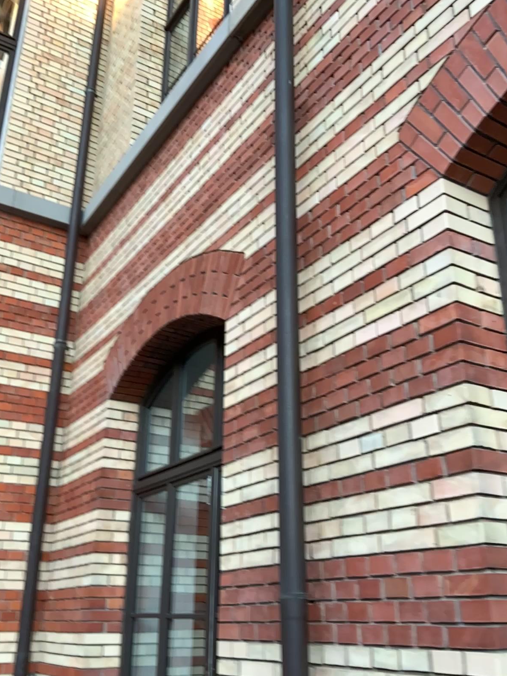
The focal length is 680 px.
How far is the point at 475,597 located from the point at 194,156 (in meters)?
3.33

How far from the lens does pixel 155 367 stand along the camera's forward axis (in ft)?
16.0

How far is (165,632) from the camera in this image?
449 cm

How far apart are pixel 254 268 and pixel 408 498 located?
1570 mm

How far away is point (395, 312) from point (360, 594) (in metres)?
0.99

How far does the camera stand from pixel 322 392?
271cm

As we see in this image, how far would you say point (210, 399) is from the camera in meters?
4.01

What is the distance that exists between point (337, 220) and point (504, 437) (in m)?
1.20

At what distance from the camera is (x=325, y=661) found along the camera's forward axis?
237cm

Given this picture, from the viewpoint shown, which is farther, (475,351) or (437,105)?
(437,105)

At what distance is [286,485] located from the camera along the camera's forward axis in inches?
101

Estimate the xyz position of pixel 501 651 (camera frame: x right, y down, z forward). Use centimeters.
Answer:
(70, 89, 192)

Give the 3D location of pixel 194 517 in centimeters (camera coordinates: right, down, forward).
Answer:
(-35, 106, 403)

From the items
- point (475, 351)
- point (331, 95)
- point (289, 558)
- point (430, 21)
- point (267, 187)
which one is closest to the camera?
point (475, 351)

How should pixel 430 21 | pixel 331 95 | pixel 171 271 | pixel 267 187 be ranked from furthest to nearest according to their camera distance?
pixel 171 271 → pixel 267 187 → pixel 331 95 → pixel 430 21

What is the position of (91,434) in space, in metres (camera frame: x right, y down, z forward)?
(-1.15, 0.69, 4.90)

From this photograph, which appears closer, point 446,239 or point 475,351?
point 475,351

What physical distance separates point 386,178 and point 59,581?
3.35 metres

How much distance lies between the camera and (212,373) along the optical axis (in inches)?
159

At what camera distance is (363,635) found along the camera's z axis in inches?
88.3

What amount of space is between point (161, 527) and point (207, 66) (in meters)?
3.14

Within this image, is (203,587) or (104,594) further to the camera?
(104,594)

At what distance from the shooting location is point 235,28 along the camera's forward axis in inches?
168
